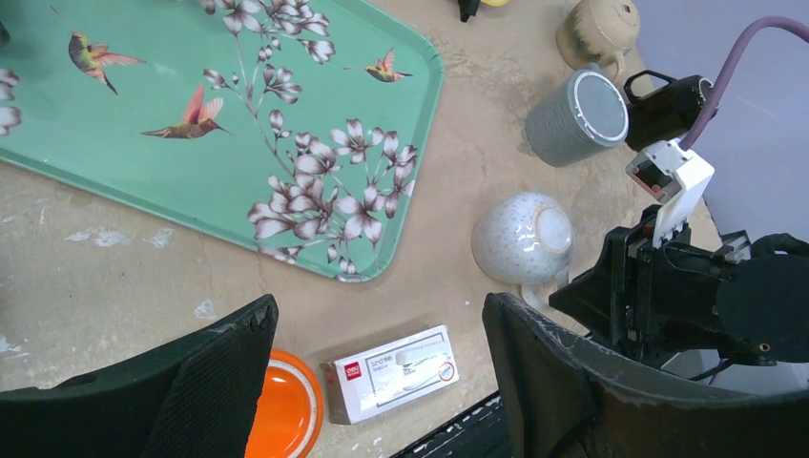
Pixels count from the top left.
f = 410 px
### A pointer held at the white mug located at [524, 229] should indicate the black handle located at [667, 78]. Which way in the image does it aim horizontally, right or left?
Right.

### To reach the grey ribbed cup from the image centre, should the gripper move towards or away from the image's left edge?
Away from.

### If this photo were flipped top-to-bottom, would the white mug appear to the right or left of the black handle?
Left.

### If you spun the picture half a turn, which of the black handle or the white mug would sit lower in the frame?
The black handle.

